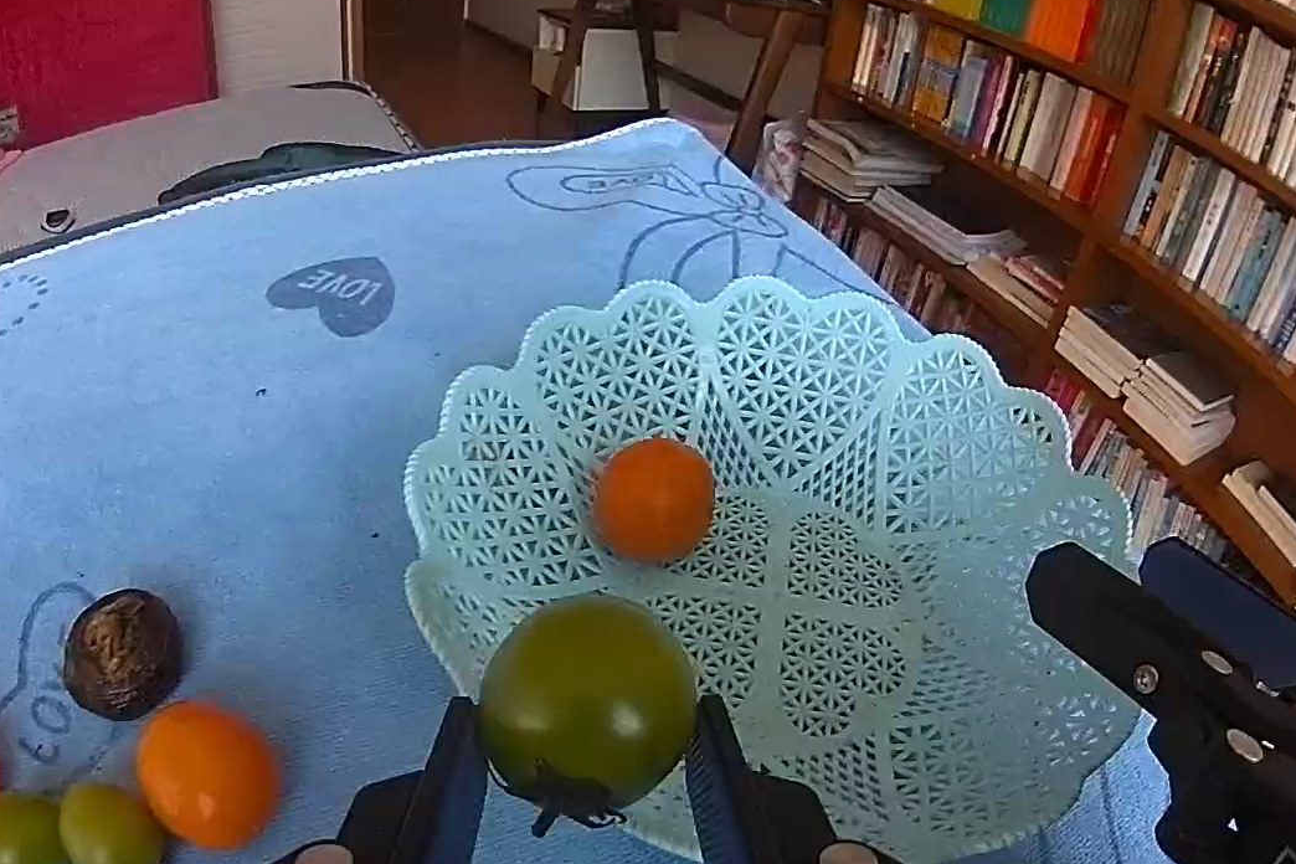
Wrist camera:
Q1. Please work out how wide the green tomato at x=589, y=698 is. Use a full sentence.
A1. The breadth of the green tomato at x=589, y=698 is about 3.4 centimetres.

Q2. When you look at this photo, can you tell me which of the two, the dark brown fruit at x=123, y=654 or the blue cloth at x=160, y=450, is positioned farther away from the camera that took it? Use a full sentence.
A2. Of the dark brown fruit at x=123, y=654 and the blue cloth at x=160, y=450, the one farther from the camera is the blue cloth.

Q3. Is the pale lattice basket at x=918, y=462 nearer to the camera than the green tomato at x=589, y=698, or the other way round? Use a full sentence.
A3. Measured from the camera, the closer of the green tomato at x=589, y=698 and the pale lattice basket at x=918, y=462 is the green tomato.

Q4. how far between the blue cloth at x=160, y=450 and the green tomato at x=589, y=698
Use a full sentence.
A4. Between the blue cloth at x=160, y=450 and the green tomato at x=589, y=698, the distance is 24.2 centimetres.

